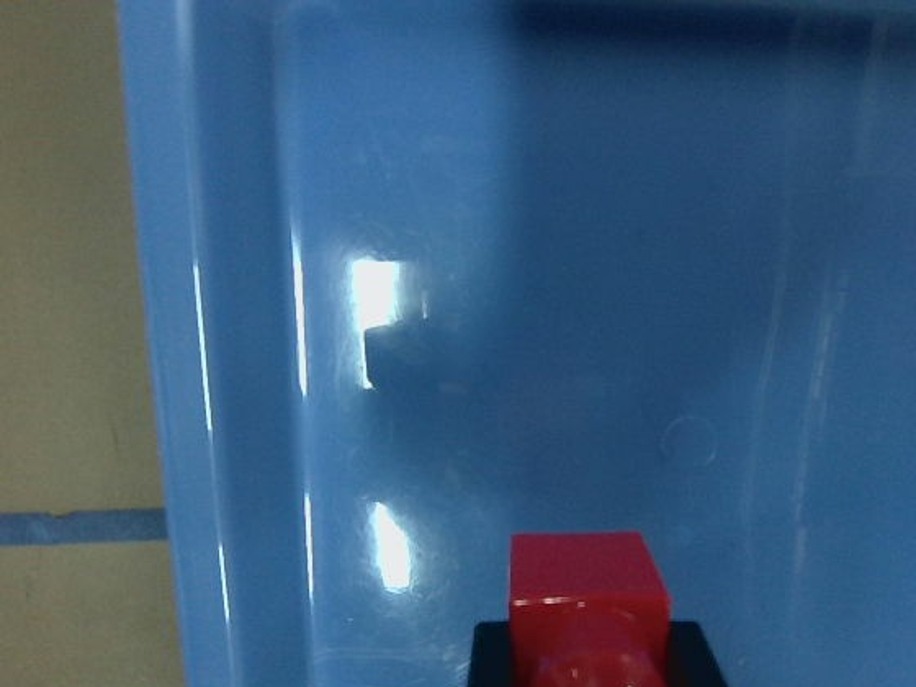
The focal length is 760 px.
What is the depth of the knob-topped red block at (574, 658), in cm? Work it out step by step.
True span ≈ 2.9 cm
Endpoints: (515, 660), (665, 657)
Apparent span = √((665 - 515)² + (660 - 657)²) = 150 px
Distance = focal length × true span / apparent span = 760 × 2.9 / 150 = 14.7 cm
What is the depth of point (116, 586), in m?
0.213
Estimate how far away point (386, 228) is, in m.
0.192
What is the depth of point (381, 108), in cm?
18.4
